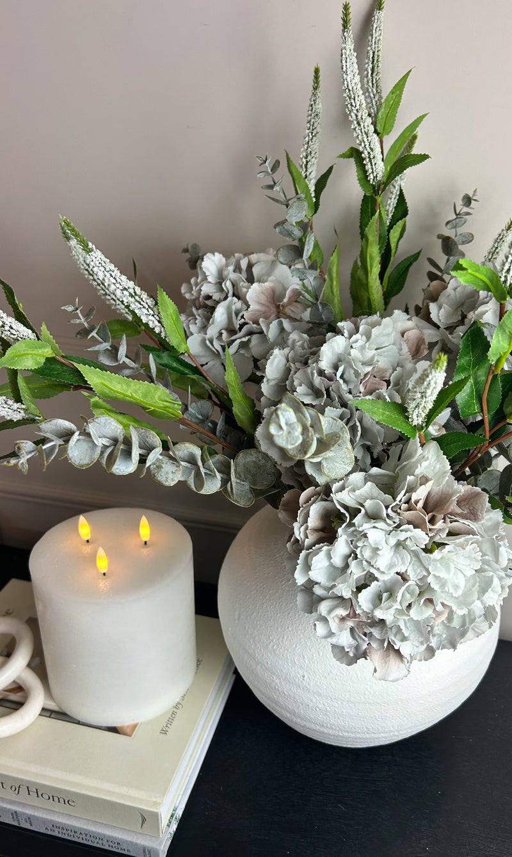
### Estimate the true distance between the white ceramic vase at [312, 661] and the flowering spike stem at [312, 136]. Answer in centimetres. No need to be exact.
48 centimetres

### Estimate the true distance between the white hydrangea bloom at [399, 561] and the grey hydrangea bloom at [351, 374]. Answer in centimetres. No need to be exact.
16 centimetres

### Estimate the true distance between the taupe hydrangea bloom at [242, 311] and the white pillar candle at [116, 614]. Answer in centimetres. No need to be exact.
31 centimetres

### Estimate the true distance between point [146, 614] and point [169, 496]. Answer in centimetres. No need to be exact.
33 centimetres

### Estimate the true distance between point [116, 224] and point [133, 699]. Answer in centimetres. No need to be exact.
53 centimetres

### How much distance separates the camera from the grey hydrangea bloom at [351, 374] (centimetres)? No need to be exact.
76 centimetres

